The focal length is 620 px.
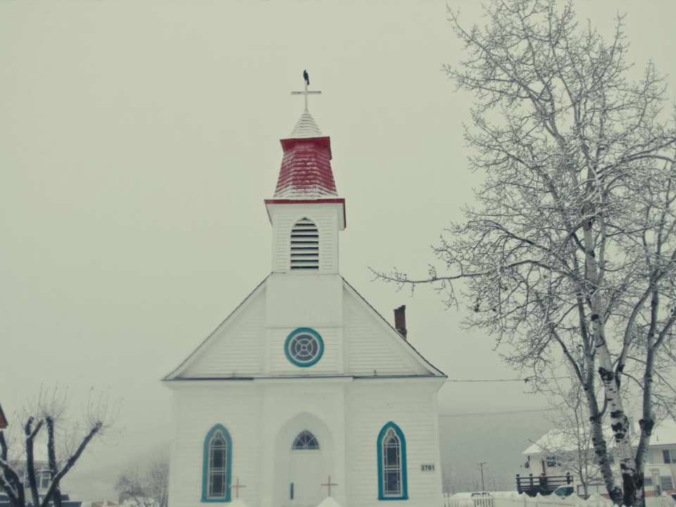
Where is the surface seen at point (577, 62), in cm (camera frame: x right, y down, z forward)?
(448, -357, 1144)

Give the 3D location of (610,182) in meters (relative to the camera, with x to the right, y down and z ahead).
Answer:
(4.62, -1.20, 10.36)

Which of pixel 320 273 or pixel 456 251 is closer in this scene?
pixel 456 251

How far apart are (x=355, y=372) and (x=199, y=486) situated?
5.75m

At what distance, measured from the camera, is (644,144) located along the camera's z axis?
10.5m

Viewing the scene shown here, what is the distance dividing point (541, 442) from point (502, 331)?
3988cm

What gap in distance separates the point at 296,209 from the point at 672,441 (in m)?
37.3

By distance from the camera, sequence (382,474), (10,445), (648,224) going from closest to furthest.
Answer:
(648,224) < (382,474) < (10,445)

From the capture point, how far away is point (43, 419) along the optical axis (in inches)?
970

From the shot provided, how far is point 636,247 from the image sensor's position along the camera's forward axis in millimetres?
10496

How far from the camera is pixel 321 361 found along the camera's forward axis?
1949 centimetres

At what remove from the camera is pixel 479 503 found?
2987cm

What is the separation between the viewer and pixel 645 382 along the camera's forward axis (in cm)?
1113

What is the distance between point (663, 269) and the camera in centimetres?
991

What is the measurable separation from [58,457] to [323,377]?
1052 inches

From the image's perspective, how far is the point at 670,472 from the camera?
43427mm

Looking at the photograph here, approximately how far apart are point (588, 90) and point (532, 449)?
1851 inches

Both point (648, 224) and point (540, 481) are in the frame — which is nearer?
point (648, 224)

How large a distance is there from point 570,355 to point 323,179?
38.8 feet

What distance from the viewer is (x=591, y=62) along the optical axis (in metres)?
11.3

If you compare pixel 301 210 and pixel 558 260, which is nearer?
pixel 558 260

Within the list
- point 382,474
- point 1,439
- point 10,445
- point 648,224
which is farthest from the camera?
point 10,445

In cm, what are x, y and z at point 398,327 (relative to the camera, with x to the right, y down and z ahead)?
(232, 280, 2346)
